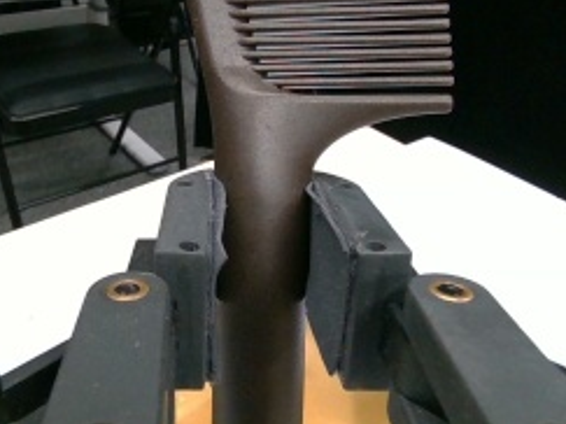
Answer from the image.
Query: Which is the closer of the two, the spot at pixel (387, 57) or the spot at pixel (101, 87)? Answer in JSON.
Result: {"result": "spot at pixel (387, 57)"}
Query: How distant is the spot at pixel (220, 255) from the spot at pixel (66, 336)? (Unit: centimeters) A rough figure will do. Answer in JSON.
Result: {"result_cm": 21}
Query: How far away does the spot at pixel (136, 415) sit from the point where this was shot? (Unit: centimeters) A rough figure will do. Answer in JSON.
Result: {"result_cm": 5}
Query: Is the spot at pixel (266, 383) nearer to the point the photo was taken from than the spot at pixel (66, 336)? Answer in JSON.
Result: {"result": true}
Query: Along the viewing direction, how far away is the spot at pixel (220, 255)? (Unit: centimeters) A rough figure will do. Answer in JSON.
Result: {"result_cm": 8}
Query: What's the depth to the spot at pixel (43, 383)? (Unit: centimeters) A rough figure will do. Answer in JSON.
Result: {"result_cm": 7}
